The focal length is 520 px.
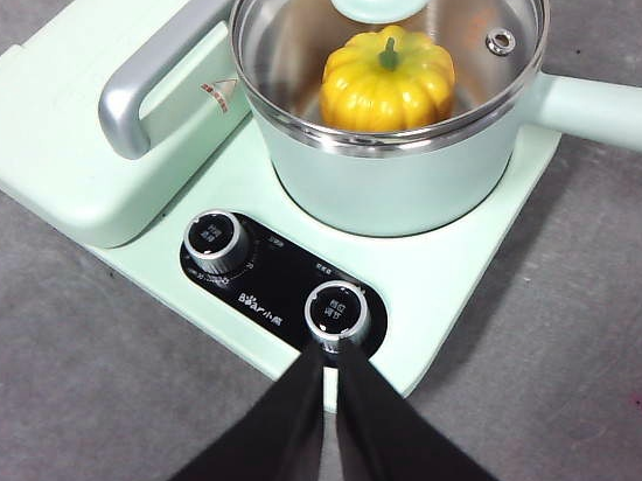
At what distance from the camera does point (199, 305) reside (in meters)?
0.30

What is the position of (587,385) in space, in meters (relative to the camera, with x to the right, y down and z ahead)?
(0.154, 0.084, 0.305)

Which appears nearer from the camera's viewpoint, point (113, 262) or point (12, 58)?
point (113, 262)

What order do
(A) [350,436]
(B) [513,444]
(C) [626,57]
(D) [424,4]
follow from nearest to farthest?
(A) [350,436], (D) [424,4], (B) [513,444], (C) [626,57]

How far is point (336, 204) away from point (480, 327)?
0.12 m

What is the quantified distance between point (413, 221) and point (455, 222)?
2.9 cm

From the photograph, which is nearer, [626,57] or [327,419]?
[327,419]

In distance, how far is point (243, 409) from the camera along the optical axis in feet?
1.07

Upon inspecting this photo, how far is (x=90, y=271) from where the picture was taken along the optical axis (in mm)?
386

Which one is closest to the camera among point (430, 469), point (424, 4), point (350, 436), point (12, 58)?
point (430, 469)

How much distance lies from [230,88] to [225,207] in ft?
0.26

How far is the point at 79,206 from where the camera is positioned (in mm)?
305

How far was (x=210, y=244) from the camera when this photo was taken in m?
0.29

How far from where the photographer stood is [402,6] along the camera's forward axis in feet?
0.78

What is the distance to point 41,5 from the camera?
544mm

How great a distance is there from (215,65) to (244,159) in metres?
0.06

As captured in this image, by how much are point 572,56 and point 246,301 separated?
32.8 cm

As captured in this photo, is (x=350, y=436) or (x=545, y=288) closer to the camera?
(x=350, y=436)

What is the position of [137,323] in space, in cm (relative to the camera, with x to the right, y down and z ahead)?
(-12.5, 5.7, 36.2)

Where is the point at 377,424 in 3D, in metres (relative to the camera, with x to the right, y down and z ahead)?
(0.009, 0.029, 0.083)

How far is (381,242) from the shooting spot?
304mm

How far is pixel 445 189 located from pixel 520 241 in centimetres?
11.2

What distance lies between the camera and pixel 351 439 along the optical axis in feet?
0.32
